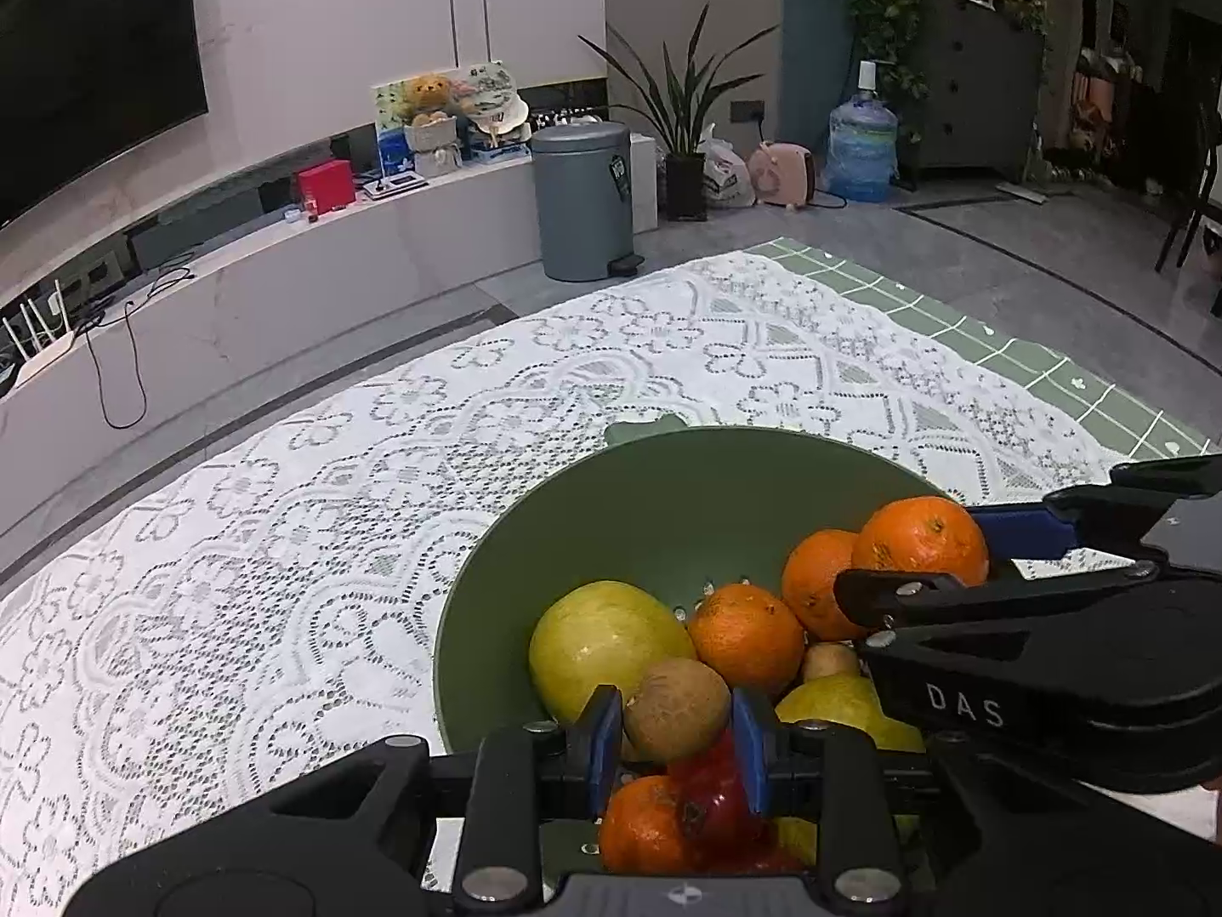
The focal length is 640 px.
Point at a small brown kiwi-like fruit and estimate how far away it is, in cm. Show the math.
Location: (678, 708)
Edges: (646, 759), (706, 666)
Size in pixels = √((706 − 646)² + (759 − 666)²) = 111 px
True size ≈ 2.7 cm
Depth = focal length × true size ÷ size in pixels = 640 × 2.7 ÷ 111 = 15.6 cm
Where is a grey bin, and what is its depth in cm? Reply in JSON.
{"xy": [583, 185], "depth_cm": 133.8}
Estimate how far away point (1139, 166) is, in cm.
311.9
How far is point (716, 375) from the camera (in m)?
0.431
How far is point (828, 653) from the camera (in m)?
0.245
